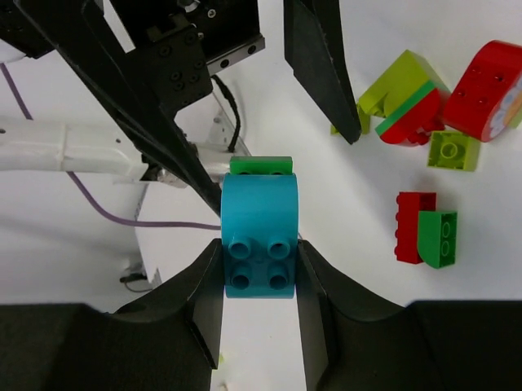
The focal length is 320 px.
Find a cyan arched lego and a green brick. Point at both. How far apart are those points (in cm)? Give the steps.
Cyan arched lego: pixel (259, 232), depth ~ 13.2 cm
Green brick: pixel (261, 165), depth ~ 16.0 cm
Difference in the image plane ~ 3.0 cm
Depth difference = 16.0 - 13.2 = 2.8 cm
Total distance = sqrt(difference in the image plane**2 + depth difference**2) = sqrt(3.0**2 + 2.8**2) = 4.1 cm
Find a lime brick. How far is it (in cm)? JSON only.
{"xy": [454, 151], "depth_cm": 26.5}
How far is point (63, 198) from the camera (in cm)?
95.5
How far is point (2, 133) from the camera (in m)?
0.357
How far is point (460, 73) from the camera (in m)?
0.273
